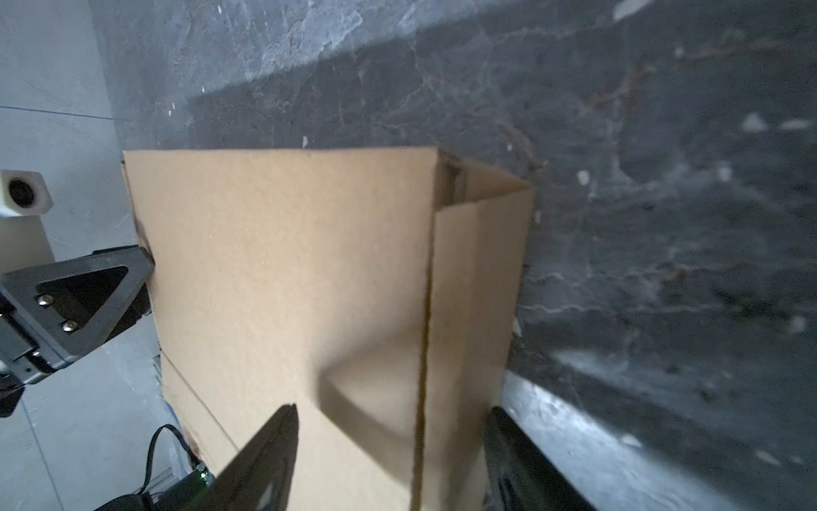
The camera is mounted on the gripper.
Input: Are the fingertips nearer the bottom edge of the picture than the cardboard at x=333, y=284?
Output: yes
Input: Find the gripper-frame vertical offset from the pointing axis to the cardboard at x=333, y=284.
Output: 0.040 meters up
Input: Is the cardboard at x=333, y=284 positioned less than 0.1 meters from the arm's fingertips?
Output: yes
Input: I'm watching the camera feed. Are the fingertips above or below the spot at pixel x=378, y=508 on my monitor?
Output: above
